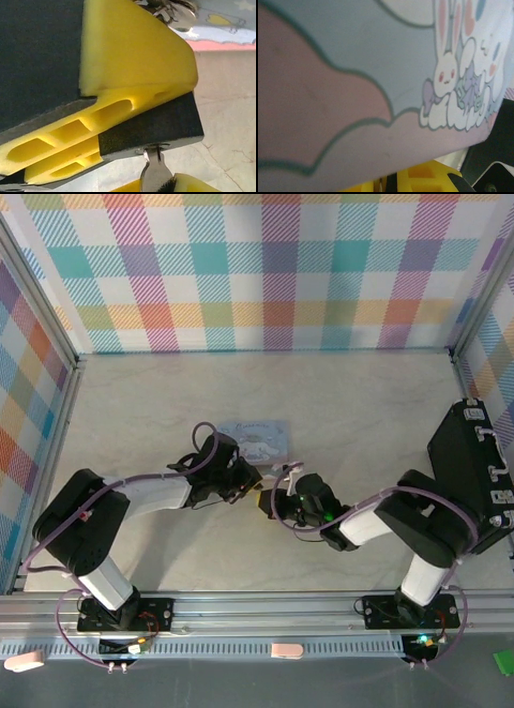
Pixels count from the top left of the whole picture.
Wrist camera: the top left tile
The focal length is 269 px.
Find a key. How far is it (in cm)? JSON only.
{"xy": [156, 175], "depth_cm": 8.1}
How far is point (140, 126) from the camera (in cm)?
7.9
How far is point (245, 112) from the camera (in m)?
0.123
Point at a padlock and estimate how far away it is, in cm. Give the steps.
Location: (168, 124)
Edge pixels: (99, 142), (198, 115)
Apparent size = sqrt((198 - 99)^2 + (142 - 115)^2) = 103 px
True size: about 3.1 cm
Depth = focal length * true size / apparent size = 269 * 3.1 / 103 = 8.1 cm
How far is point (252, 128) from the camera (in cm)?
11.8
